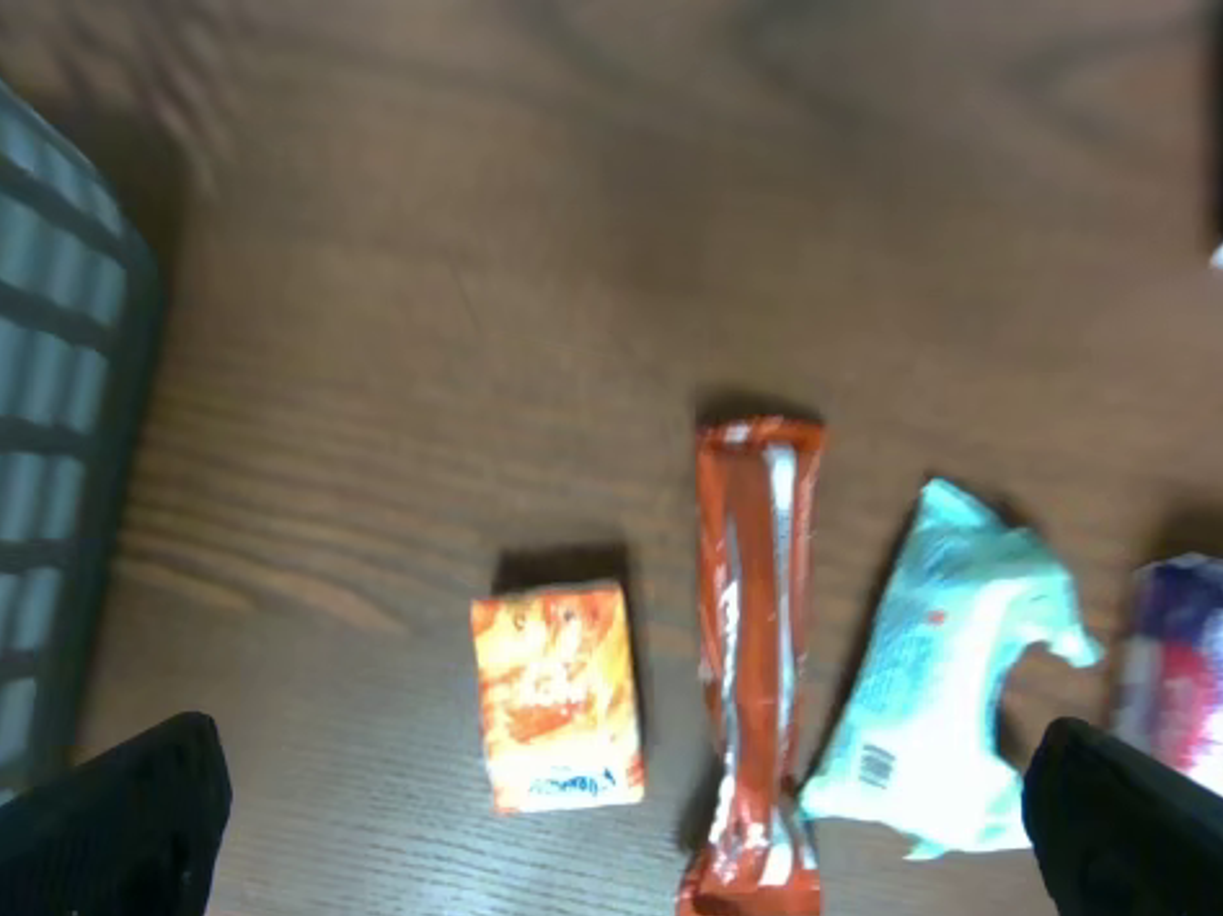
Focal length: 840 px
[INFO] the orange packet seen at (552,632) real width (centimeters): 5.2
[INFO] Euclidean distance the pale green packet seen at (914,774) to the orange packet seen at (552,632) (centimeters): 12.7
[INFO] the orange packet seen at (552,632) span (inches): 2.9
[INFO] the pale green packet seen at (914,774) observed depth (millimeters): 272
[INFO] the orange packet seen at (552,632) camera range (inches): 11.2
